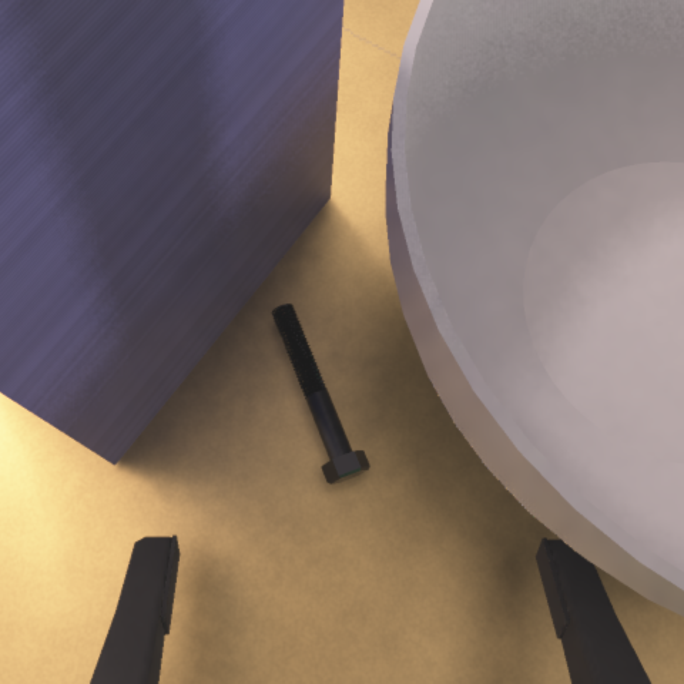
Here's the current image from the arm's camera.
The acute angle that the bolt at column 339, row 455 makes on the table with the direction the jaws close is 69°.
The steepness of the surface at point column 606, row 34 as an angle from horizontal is 56°.
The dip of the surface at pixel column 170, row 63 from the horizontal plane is 90°.
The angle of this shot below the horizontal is 72°.
